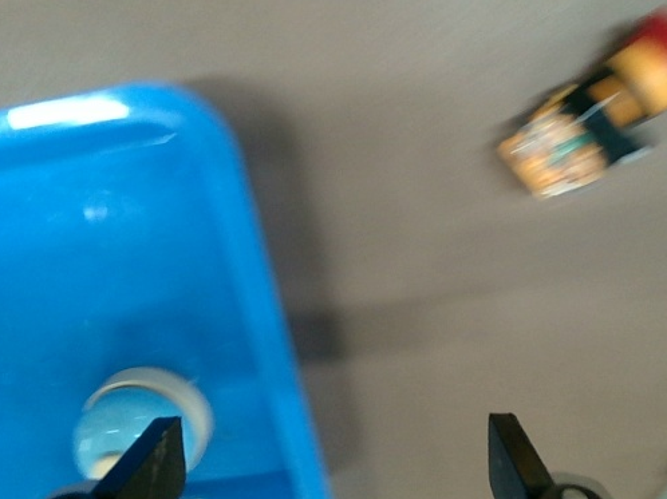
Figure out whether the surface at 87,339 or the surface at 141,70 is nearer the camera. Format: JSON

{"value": "surface at 141,70"}

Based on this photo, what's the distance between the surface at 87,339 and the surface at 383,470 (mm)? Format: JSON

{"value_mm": 173}

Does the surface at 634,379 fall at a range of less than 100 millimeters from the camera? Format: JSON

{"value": false}

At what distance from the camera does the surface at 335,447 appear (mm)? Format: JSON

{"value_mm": 287}

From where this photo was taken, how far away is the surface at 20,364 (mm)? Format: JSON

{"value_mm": 288}

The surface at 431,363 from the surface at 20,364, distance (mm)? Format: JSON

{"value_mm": 218}

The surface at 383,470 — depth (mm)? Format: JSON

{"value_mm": 289}

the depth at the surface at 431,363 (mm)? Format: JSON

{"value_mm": 263}

